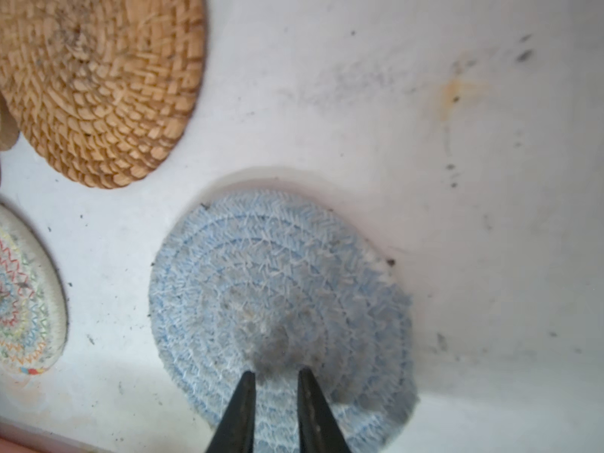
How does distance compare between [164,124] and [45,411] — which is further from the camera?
[45,411]

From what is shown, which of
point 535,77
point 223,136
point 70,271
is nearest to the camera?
point 535,77

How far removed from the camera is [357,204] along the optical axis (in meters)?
0.083

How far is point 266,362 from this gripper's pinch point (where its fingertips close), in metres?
0.008

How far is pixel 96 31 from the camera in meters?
0.090

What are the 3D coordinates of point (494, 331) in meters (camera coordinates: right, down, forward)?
(0.056, 0.029, 0.079)

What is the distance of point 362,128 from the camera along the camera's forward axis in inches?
3.15

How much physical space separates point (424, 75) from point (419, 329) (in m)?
0.070

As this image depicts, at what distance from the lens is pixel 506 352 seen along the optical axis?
0.080 meters

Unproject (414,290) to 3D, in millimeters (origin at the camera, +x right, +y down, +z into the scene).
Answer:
(35, 19, 83)

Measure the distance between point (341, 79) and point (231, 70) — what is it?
0.120 feet

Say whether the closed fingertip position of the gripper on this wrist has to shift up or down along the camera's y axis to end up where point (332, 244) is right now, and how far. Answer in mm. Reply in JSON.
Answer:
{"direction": "up", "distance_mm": 49}

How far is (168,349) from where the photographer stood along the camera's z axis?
109 millimetres

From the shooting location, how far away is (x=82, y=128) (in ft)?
0.319

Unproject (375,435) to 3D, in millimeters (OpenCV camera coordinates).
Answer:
(27, 73, 94)

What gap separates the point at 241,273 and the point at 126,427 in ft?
0.420

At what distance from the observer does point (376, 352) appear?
8.7 cm

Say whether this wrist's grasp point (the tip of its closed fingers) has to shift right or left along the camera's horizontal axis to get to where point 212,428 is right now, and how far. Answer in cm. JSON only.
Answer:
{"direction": "left", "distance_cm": 3.1}

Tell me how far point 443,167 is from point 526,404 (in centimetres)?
7.3

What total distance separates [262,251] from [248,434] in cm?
5.1

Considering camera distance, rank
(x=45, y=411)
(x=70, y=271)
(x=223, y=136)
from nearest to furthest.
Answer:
1. (x=223, y=136)
2. (x=70, y=271)
3. (x=45, y=411)

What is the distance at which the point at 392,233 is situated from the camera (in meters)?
0.082

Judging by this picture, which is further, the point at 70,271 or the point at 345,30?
the point at 70,271

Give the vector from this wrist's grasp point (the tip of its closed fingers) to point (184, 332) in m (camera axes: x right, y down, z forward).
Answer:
(-0.041, -0.012, 0.013)

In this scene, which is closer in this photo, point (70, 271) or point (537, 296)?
point (537, 296)

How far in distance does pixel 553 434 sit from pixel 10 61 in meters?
0.239

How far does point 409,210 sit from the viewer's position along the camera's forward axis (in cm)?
8.0
